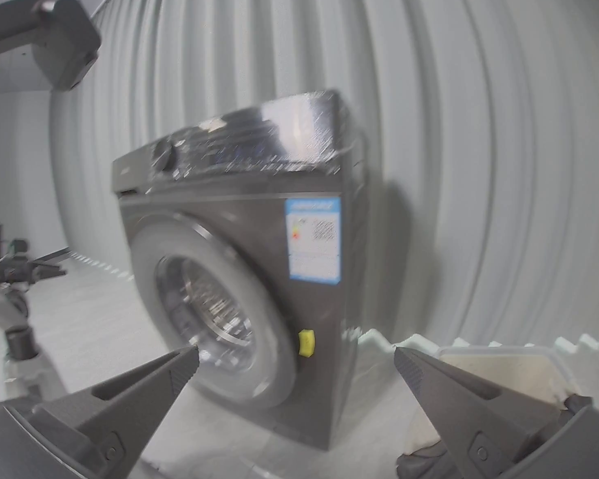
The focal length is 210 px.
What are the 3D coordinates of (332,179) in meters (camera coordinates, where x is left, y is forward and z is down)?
(-0.037, 0.230, -0.066)

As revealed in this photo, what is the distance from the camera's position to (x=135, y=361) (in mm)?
747

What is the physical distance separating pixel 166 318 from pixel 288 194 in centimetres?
47.2

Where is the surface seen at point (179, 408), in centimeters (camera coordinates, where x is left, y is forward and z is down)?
(42.9, 56.7, 61.3)

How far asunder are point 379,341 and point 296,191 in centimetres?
90.5

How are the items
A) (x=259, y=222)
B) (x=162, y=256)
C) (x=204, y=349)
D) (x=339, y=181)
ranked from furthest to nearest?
(x=204, y=349) > (x=162, y=256) > (x=259, y=222) > (x=339, y=181)

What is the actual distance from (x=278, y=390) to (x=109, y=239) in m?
2.061

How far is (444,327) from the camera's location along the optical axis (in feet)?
2.441

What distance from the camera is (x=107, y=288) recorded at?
1.397 m

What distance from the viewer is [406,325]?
0.806 m

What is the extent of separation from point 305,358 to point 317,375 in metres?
0.045

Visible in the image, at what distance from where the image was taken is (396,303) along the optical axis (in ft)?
2.556

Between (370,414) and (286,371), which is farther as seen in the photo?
(370,414)

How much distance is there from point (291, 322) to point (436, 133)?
74.6 cm

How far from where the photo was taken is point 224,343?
0.502 meters

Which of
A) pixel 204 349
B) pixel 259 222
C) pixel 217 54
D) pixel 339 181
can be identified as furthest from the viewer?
pixel 217 54

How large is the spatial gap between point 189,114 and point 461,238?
128.7cm

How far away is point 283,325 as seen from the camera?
0.917 feet

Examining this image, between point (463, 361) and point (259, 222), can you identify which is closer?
point (259, 222)

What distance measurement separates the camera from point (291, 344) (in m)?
0.288

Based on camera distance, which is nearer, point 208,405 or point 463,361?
point 463,361

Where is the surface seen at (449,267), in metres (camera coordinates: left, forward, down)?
(-0.571, 0.704, 0.104)

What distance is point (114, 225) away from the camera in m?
1.376
